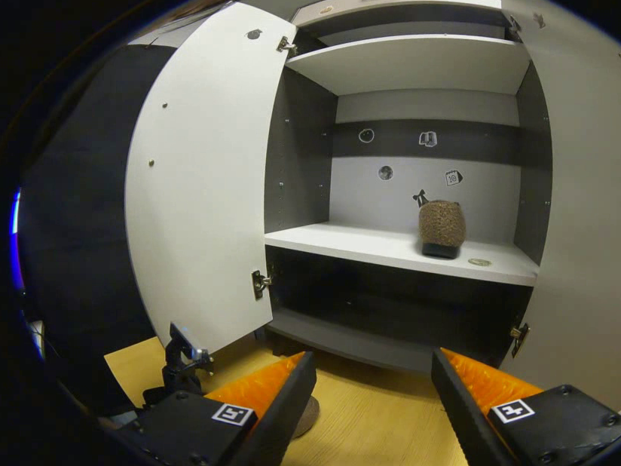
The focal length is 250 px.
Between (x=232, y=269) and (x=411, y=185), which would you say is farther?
(x=411, y=185)

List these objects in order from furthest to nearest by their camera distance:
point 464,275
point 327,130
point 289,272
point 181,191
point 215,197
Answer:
point 327,130
point 289,272
point 215,197
point 181,191
point 464,275

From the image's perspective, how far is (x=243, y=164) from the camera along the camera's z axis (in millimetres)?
404

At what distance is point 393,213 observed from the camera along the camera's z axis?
0.586 meters

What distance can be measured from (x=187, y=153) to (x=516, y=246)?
0.653 metres

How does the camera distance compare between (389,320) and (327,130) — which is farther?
(327,130)

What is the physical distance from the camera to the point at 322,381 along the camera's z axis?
38.4cm

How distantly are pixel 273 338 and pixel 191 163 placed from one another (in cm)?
47.3

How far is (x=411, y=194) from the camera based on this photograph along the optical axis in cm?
54.9

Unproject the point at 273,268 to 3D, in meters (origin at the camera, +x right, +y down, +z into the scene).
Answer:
(-0.078, 0.080, 0.491)

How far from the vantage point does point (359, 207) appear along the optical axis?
2.102 ft

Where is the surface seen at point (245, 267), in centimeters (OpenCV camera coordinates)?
(-12.3, 6.9, 43.1)

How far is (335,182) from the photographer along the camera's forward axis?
2.210ft

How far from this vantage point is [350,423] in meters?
0.266

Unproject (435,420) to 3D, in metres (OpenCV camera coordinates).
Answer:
(0.173, 0.343, 0.229)

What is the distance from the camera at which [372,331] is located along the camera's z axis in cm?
39.3

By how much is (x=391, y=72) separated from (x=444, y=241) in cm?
47.9

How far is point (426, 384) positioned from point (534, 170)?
0.511 metres

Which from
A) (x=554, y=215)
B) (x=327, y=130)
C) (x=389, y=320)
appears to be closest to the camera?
(x=554, y=215)

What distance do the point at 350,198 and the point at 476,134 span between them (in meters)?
0.390

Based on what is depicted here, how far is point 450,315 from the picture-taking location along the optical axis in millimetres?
408

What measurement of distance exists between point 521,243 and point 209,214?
58.6cm

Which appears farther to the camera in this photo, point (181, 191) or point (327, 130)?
point (327, 130)
